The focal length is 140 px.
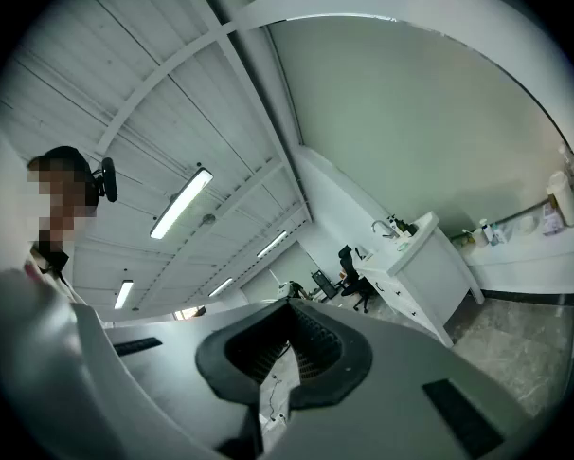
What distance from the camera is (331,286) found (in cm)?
454.6

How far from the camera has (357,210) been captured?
5.376 feet

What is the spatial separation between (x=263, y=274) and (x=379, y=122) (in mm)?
4938

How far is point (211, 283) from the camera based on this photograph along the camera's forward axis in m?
4.068

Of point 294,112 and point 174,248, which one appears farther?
point 174,248

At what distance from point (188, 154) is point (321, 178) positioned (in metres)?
1.724

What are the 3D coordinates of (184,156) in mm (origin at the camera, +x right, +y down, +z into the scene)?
(-1181, -851, 1322)

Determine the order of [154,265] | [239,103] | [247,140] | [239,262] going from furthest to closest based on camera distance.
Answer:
[239,262] > [154,265] > [247,140] > [239,103]

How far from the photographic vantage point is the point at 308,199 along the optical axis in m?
3.622

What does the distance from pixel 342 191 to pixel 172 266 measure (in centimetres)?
323.5

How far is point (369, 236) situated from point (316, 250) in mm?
3096

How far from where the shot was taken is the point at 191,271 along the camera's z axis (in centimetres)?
307.9

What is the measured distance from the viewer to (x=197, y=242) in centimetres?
227.1

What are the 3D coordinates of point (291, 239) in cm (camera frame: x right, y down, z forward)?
(15.3, 34.2, 513.8)

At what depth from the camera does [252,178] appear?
2.225 metres

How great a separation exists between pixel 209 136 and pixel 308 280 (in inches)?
186.37

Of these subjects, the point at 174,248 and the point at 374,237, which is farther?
the point at 174,248

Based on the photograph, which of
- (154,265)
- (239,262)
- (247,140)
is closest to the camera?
(247,140)

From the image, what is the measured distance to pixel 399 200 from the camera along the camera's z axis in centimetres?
112.1

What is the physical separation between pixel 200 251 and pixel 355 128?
3.311m

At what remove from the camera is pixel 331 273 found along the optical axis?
4.647 meters

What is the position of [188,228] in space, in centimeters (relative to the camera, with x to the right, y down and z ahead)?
(-167.6, -3.1, 213.4)

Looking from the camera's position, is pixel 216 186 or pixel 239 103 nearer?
pixel 239 103
